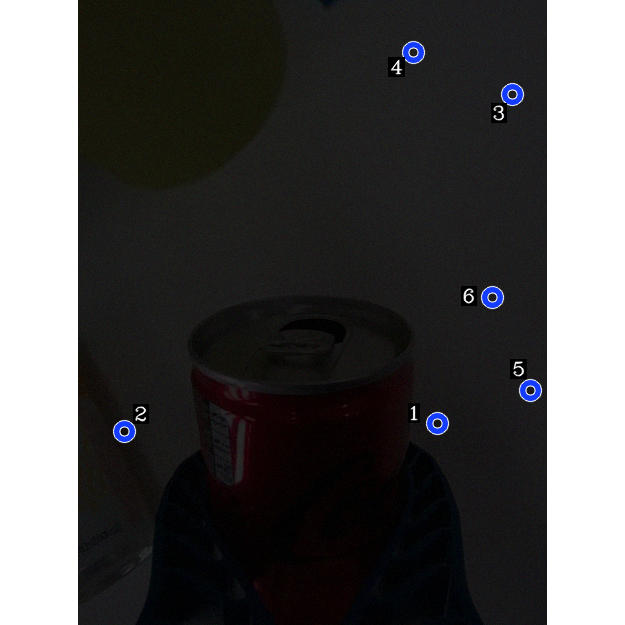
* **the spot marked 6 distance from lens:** 19.5cm
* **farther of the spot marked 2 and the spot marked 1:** The spot marked 2
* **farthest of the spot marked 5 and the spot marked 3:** The spot marked 3
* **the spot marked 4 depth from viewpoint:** 23.6cm
